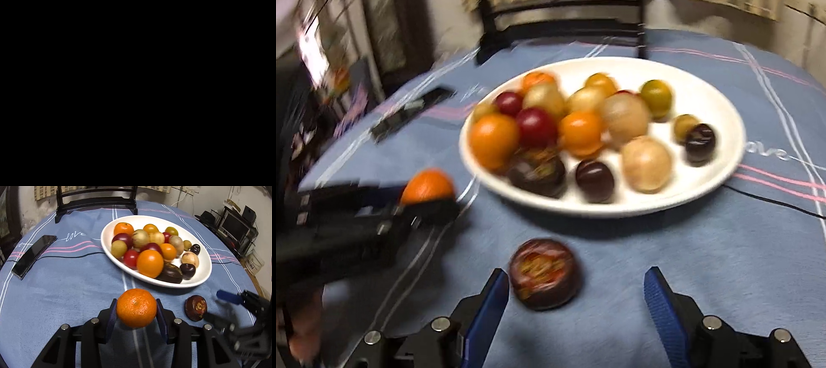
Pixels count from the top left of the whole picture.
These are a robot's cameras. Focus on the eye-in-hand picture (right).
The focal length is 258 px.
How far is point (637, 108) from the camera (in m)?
0.186
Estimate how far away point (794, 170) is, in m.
0.177
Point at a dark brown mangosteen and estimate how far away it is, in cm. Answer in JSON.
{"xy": [545, 277], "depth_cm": 12.9}
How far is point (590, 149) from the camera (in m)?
0.196
